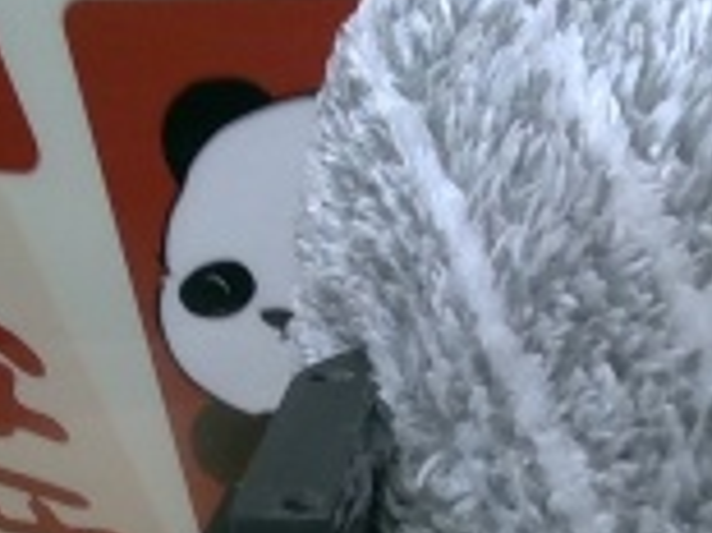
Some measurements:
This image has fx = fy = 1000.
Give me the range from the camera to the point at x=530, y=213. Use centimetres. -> 8.4
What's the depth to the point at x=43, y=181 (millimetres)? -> 196
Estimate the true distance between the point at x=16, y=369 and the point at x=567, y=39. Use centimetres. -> 18.0
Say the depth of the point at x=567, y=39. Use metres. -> 0.087
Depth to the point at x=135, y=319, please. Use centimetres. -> 20.9
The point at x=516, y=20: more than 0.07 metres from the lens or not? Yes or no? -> Yes
